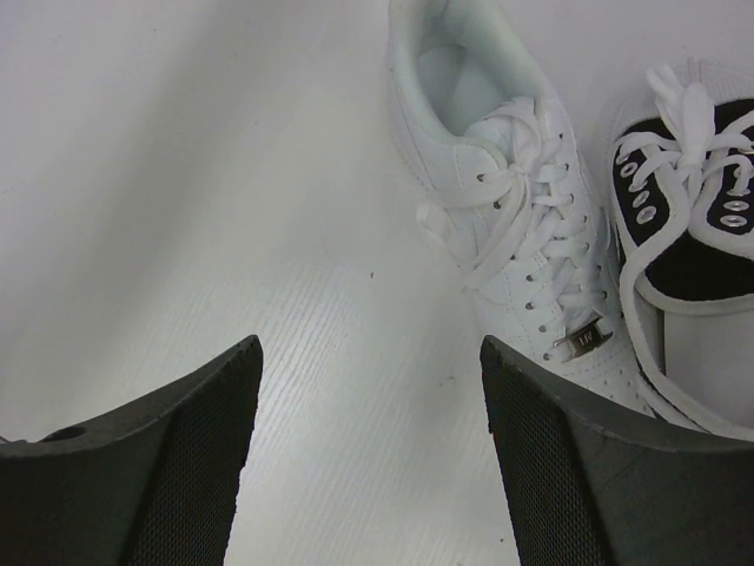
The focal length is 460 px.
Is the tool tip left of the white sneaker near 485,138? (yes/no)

yes

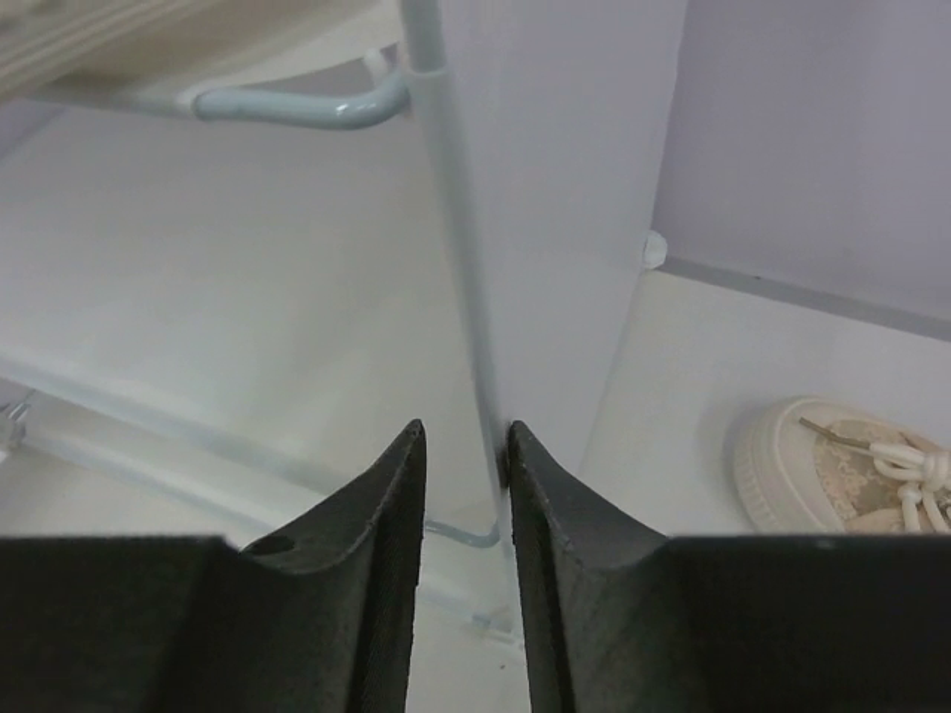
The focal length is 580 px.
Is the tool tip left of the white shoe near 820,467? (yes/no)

yes

